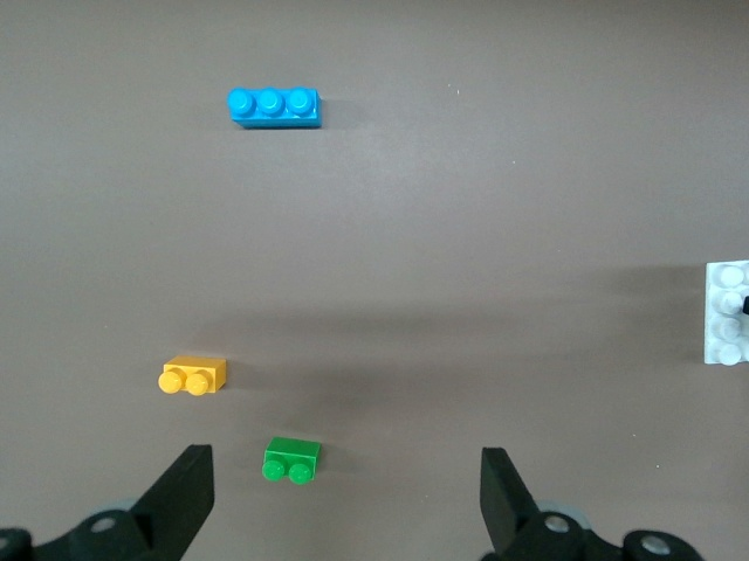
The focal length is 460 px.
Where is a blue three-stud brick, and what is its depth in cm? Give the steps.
Location: (269, 108)
Edges: (228, 108), (320, 106)
Apparent size = √((320 − 228)² + (108 − 106)²) = 92 px
Real size ≈ 9.7 cm
Depth = focal length × real size ÷ apparent size = 460 × 9.7 ÷ 92 = 48.5 cm
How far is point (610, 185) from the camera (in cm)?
53.6
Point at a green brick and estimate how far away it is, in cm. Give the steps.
Location: (289, 458)
Edges: (265, 457), (316, 464)
Apparent size = √((316 − 265)² + (464 − 457)²) = 51 px
Real size ≈ 6.2 cm
Depth = focal length × real size ÷ apparent size = 460 × 6.2 ÷ 51 = 55.9 cm
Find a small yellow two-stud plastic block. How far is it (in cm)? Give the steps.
Location: (196, 374)
Edges: (163, 373), (225, 378)
Apparent size = √((225 − 163)² + (378 − 373)²) = 62 px
Real size ≈ 7.1 cm
Depth = focal length × real size ÷ apparent size = 460 × 7.1 ÷ 62 = 52.7 cm
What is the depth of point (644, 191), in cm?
53.6
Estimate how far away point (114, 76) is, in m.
0.525
